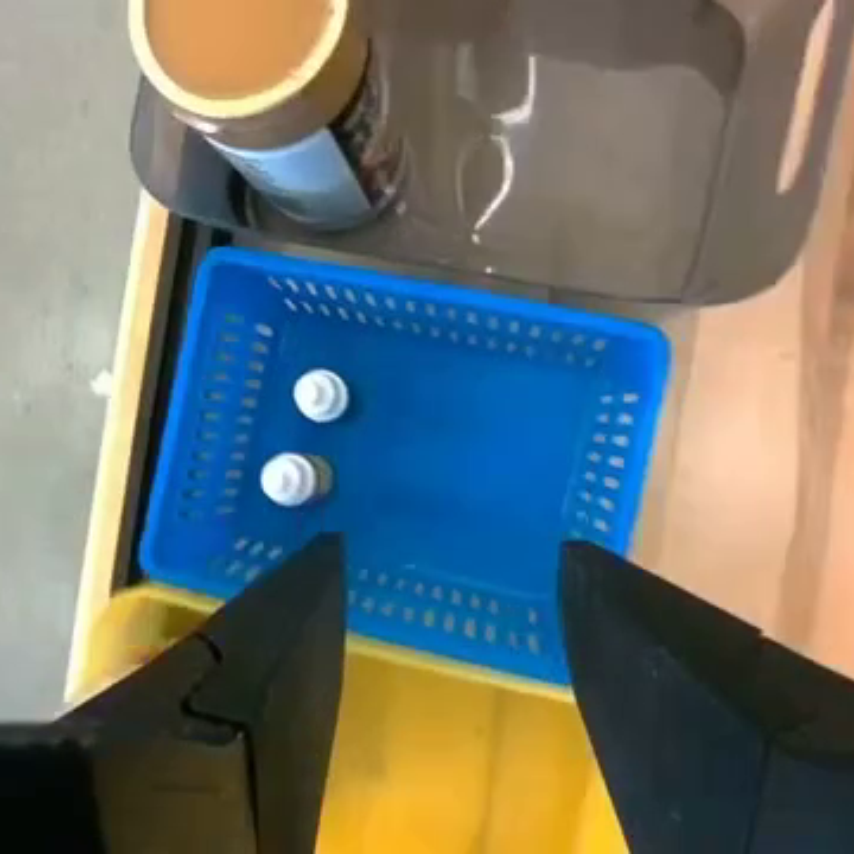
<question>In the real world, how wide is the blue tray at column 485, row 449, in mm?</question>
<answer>around 152 millimetres</answer>
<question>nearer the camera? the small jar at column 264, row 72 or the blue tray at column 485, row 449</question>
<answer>the small jar</answer>
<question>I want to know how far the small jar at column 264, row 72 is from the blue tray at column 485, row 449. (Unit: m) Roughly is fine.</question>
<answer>around 0.16 metres</answer>
